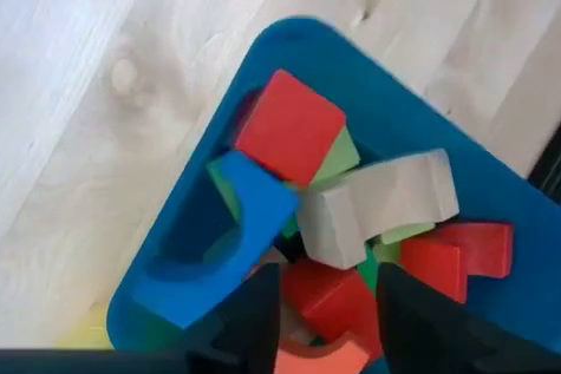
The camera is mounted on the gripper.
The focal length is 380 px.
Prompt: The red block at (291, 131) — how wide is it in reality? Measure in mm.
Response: In reality, the red block at (291, 131) is 29 millimeters wide.

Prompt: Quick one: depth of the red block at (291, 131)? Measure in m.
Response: Looking through the camera, the red block at (291, 131) is about 0.126 meters away.

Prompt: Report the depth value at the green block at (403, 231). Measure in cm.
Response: Looking through the camera, the green block at (403, 231) is about 18.2 centimeters away.

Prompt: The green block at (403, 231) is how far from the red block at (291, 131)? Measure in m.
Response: The Euclidean distance from the red block at (291, 131) to the green block at (403, 231) measures 0.086 meters.

